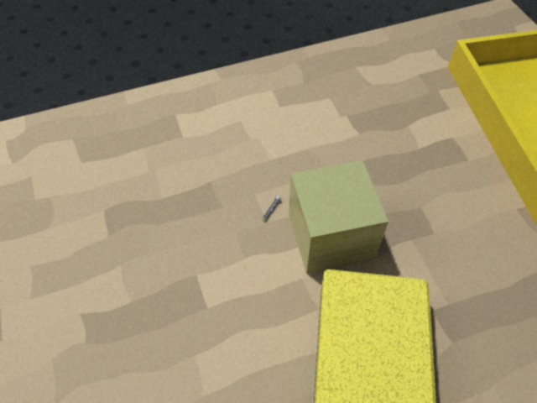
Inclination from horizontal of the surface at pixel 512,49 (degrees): 90
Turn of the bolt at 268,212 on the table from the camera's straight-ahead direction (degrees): 31
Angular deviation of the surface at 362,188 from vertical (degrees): 90
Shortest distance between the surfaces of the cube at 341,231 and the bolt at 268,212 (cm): 1.0
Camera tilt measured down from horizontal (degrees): 56
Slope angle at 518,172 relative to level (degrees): 90
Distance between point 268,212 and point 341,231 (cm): 7.2
